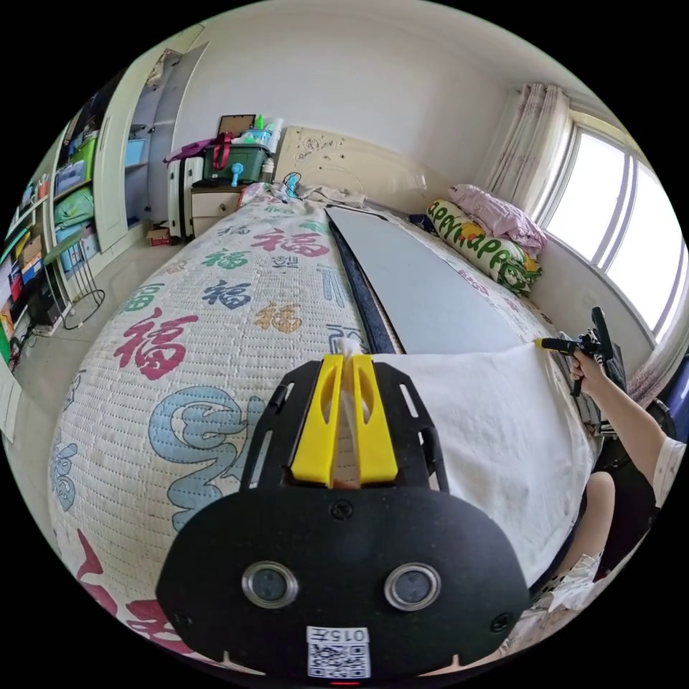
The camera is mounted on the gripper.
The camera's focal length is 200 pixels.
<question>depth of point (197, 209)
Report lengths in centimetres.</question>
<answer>133.4 cm</answer>
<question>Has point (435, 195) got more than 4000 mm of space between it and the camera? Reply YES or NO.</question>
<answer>NO</answer>
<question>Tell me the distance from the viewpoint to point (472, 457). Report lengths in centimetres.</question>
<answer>22.6 cm</answer>
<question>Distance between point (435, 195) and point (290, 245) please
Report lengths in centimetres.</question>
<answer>267.1 cm</answer>
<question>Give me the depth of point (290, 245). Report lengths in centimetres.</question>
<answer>65.0 cm</answer>
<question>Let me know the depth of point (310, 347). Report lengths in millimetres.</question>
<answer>340 mm</answer>
